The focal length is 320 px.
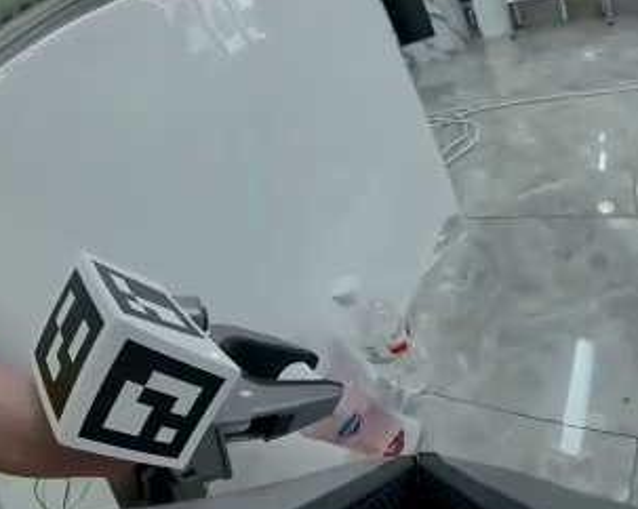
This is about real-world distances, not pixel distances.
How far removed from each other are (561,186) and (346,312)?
548 millimetres

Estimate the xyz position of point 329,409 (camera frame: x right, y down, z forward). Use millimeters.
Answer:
(4, 117, 229)

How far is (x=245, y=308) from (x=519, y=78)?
4.509ft

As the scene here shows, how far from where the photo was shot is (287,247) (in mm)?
378

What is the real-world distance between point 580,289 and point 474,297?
0.172 m

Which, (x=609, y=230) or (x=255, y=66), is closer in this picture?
(x=255, y=66)

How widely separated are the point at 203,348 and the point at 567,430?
1.275 feet

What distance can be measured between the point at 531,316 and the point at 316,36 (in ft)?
1.624

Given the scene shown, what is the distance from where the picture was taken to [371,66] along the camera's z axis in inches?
18.81

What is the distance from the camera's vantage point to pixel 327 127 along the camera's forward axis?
1.368 feet

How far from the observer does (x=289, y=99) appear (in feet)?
1.227

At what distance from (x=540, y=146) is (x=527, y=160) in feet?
0.260

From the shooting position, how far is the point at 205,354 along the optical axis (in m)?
0.147

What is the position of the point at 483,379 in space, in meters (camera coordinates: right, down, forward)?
(0.219, 0.172, 0.373)

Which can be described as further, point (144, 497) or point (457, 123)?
point (457, 123)

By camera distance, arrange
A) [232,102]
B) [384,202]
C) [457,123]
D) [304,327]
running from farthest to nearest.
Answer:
[457,123]
[384,202]
[304,327]
[232,102]

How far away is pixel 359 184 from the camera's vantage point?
0.462 metres

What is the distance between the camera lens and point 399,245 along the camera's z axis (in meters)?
0.536

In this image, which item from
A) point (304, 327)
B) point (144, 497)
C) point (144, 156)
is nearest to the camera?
point (144, 497)

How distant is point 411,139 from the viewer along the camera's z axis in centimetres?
56.5

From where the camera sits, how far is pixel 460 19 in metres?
1.877

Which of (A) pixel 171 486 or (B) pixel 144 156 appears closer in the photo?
(A) pixel 171 486

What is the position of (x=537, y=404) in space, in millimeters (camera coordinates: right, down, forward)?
(264, 186, 302)
